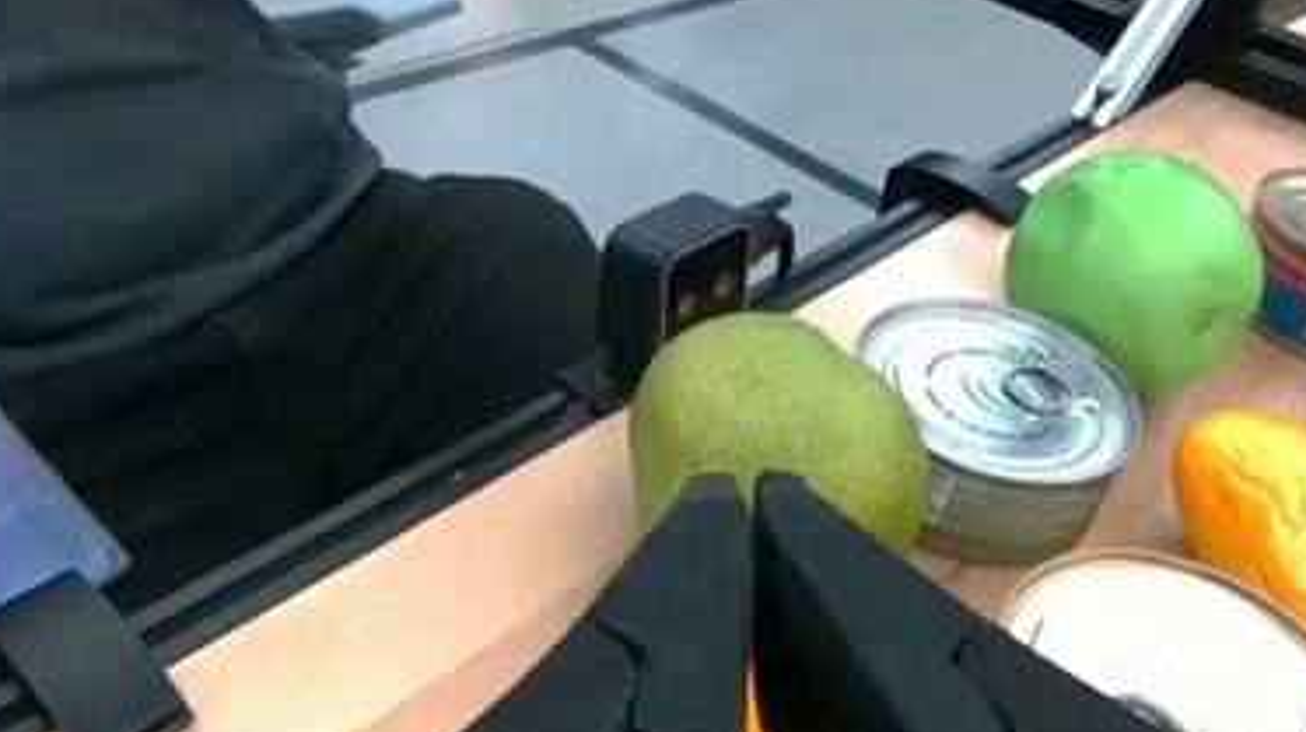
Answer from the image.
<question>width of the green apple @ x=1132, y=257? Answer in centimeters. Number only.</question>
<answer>7.9</answer>
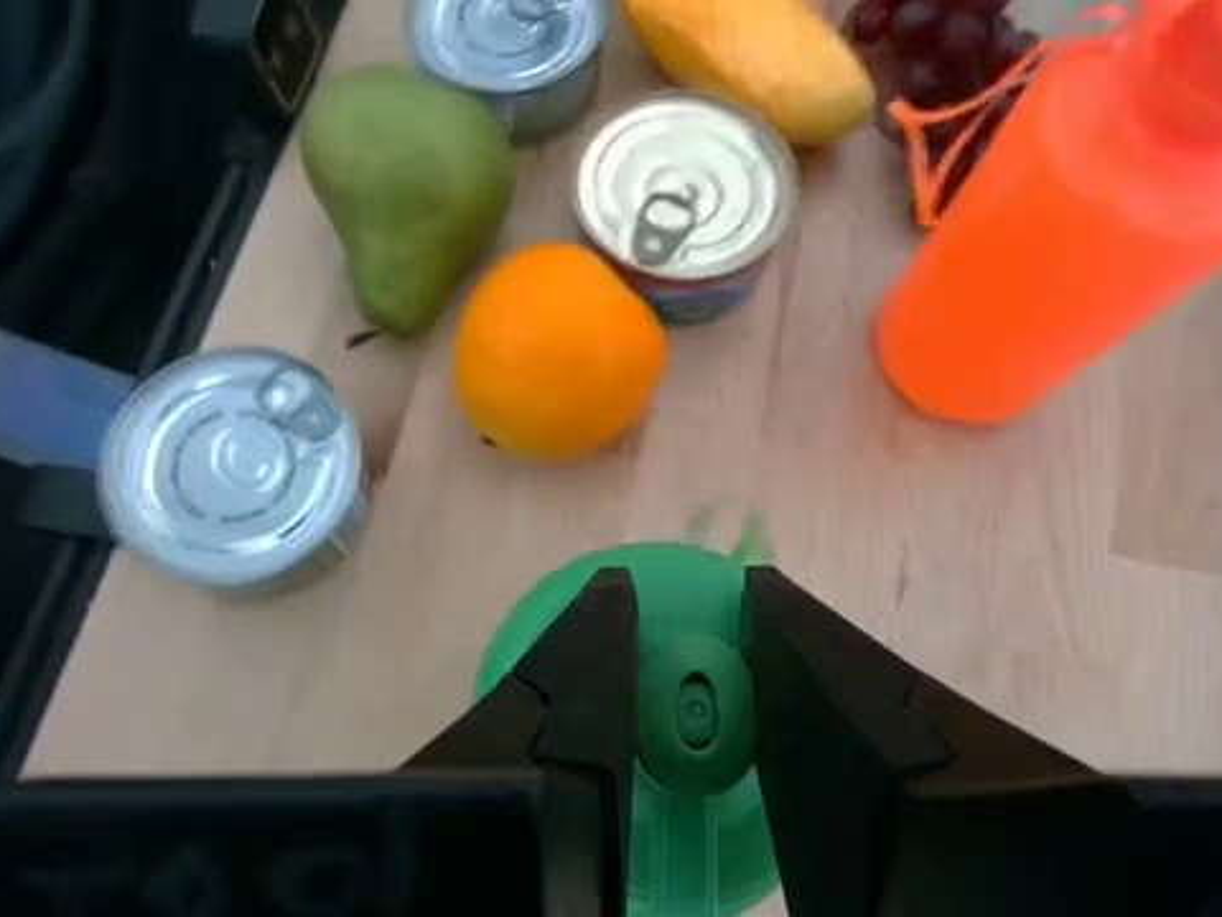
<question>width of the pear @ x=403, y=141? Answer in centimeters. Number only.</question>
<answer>7.3</answer>
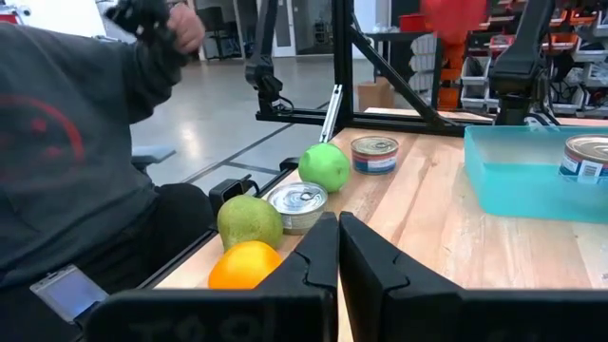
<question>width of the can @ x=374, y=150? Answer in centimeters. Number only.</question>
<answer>7.8</answer>
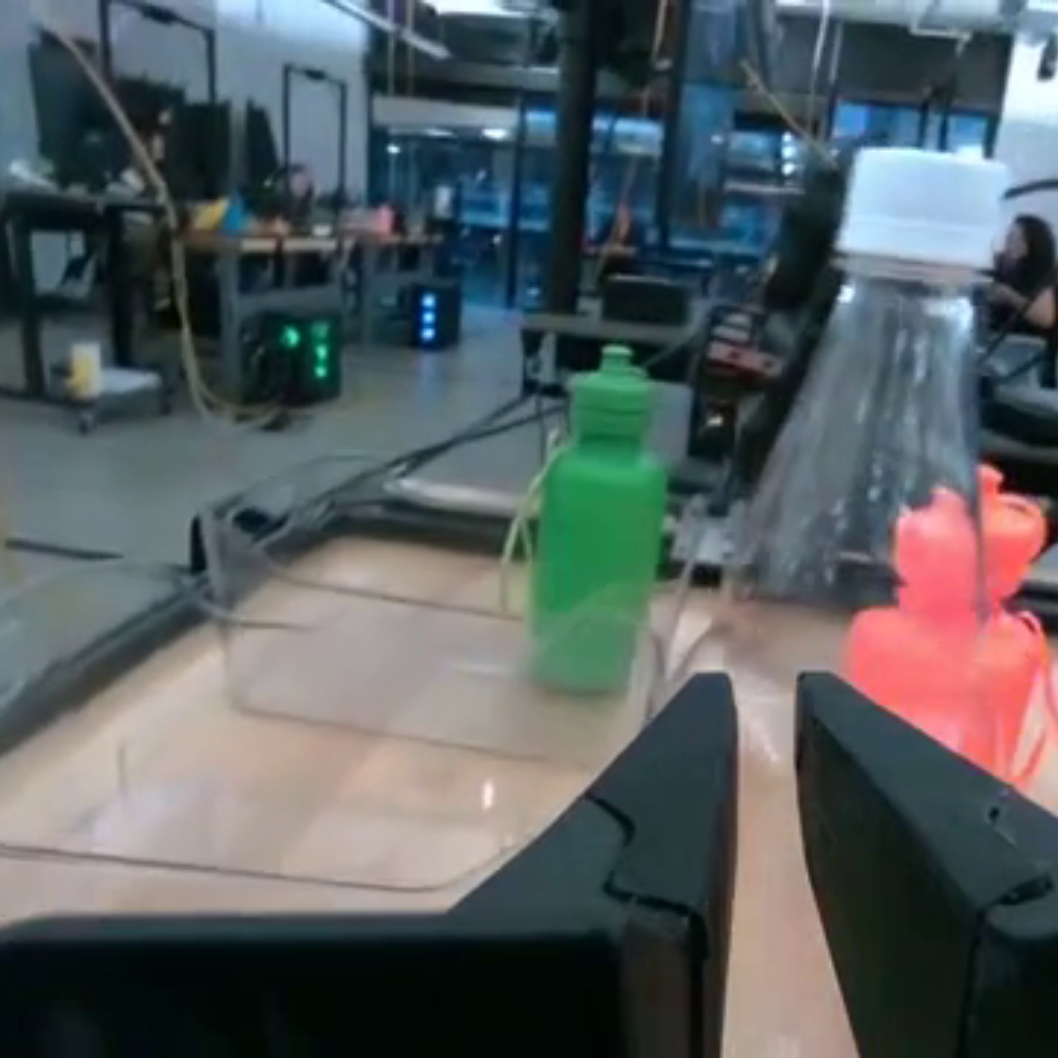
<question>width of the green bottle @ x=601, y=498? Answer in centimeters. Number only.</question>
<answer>6.8</answer>
